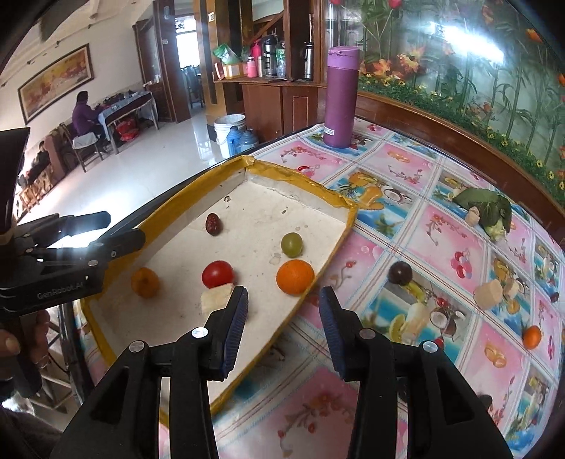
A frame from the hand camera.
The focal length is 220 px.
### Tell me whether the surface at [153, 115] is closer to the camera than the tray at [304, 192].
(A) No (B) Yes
(A) No

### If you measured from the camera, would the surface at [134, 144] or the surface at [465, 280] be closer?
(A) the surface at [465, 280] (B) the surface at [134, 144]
(A) the surface at [465, 280]

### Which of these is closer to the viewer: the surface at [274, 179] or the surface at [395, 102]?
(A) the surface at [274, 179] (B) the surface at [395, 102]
(A) the surface at [274, 179]

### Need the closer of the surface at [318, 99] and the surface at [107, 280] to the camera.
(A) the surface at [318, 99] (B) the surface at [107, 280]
(B) the surface at [107, 280]

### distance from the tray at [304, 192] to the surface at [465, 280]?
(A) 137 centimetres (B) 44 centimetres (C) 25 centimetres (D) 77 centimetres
(C) 25 centimetres

